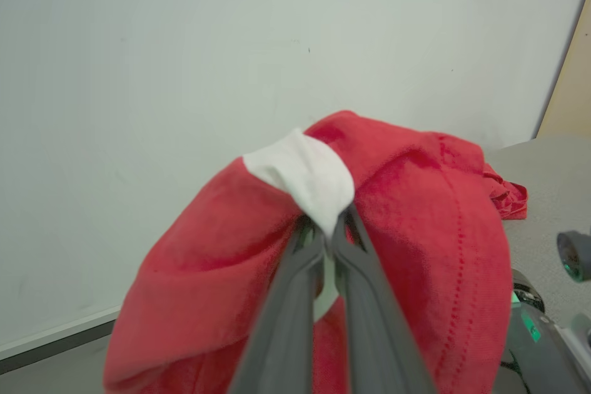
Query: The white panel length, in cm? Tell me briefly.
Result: The real-world length of the white panel comes to approximately 3 cm.
